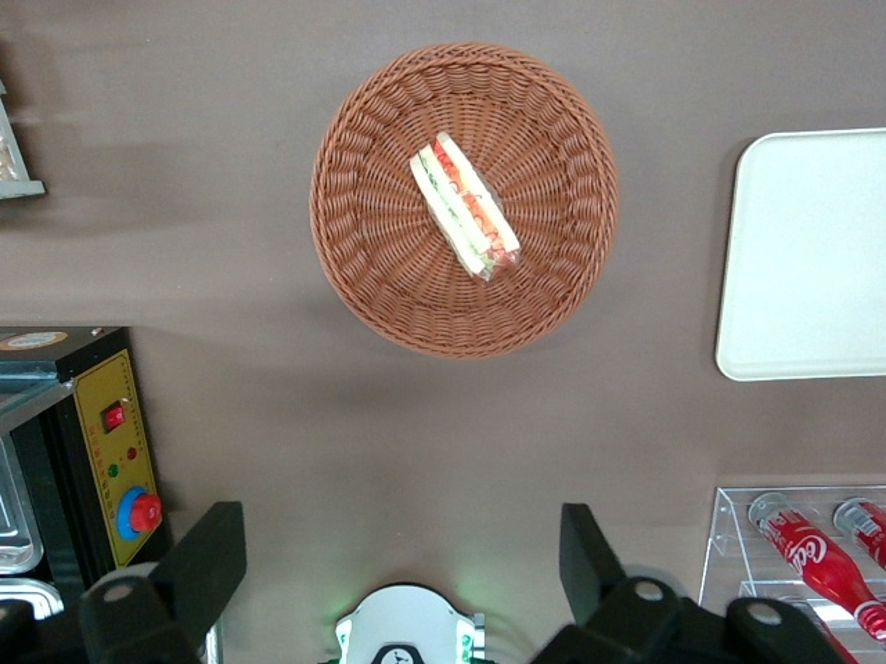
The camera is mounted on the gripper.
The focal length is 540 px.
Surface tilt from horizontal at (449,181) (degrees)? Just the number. 42
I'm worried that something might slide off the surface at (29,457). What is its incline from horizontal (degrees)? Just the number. 7
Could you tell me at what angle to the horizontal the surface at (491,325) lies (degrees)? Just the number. 52
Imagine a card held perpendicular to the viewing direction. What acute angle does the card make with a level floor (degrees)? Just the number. 17
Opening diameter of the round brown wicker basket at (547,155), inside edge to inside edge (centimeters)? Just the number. 27.5
